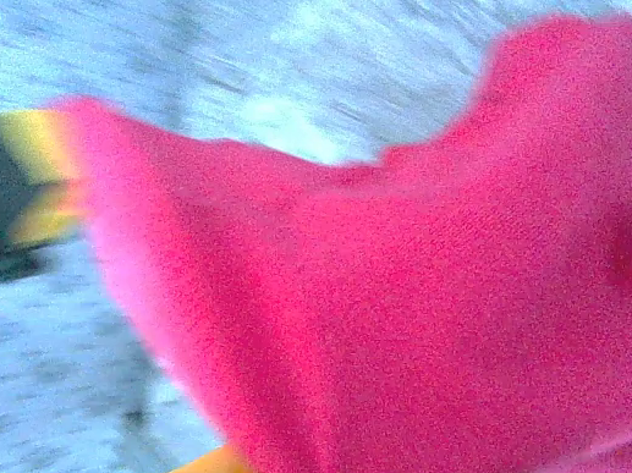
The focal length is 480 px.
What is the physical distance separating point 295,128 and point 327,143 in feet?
0.150

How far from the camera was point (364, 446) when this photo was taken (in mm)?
72

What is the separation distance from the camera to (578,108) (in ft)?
0.641

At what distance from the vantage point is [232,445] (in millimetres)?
72

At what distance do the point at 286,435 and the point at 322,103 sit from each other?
38.0cm

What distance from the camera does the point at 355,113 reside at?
15.57 inches

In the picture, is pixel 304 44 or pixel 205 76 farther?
pixel 205 76

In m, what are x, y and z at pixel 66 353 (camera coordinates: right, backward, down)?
(-0.317, -0.611, 0.150)

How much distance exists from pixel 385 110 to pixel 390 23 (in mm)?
69

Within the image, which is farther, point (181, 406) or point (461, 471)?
point (181, 406)

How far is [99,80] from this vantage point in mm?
589

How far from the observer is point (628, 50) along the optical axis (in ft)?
0.749

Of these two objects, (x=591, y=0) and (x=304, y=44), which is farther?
(x=304, y=44)

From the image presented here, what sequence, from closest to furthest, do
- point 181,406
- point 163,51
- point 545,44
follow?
1. point 545,44
2. point 181,406
3. point 163,51

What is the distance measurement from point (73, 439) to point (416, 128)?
600 mm

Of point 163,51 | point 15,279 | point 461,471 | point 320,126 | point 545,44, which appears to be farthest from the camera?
point 163,51

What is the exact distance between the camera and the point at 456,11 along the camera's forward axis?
13.15 inches

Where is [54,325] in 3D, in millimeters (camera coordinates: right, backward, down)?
(-324, -595, 111)

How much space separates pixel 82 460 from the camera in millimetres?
647

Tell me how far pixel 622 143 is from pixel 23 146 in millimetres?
253

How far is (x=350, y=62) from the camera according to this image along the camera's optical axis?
15.83 inches

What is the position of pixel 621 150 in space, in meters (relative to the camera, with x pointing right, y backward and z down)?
(0.130, -0.198, -0.037)

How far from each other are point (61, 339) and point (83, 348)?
0.107 feet
